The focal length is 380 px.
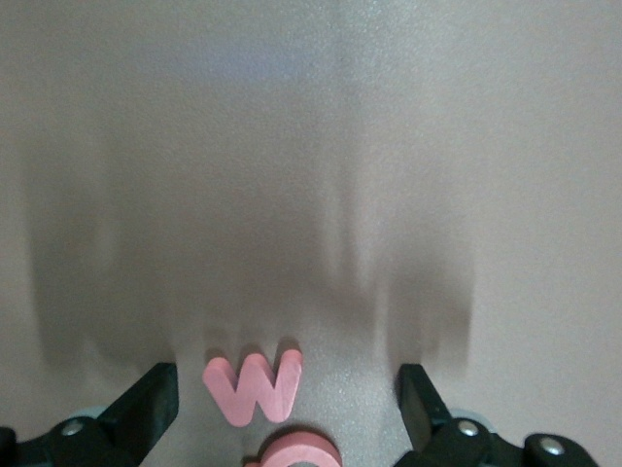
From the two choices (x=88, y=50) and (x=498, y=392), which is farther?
(x=498, y=392)

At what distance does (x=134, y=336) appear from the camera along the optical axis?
13.9 cm

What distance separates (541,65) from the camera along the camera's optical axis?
0.13 m

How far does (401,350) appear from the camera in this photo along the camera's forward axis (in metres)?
0.14

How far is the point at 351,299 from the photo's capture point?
139 millimetres

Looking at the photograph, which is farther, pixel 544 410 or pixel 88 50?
pixel 544 410

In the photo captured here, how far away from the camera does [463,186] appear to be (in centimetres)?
13.4

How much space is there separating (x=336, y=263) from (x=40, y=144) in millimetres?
111

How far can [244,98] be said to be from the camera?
0.13m

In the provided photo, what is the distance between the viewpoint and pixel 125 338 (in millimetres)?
139

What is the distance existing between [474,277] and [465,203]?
28 mm

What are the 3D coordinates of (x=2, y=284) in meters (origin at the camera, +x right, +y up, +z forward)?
(-0.113, -0.017, 0.136)

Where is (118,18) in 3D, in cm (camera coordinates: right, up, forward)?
(-6.5, 7.3, 12.4)

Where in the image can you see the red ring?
[296, 451]

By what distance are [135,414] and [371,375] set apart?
0.08 meters

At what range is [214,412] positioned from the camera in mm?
144

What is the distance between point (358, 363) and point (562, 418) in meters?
0.09
